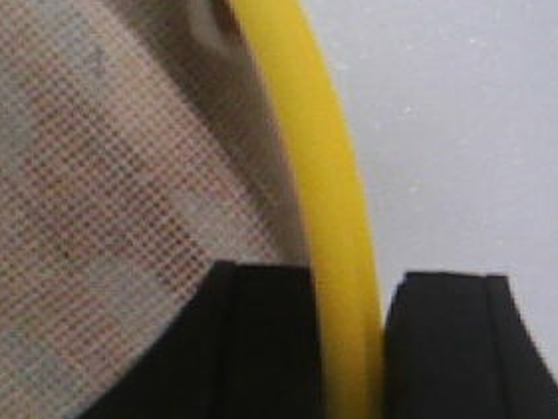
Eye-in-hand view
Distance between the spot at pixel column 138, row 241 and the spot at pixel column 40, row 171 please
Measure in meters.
0.018 meters

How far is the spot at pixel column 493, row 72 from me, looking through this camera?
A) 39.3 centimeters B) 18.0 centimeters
B)

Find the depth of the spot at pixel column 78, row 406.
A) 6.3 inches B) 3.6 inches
A)

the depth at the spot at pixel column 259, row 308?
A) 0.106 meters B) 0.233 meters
A)

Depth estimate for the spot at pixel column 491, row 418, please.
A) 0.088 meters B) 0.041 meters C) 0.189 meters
A)

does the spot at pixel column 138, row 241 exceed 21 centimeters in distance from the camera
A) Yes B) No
B)

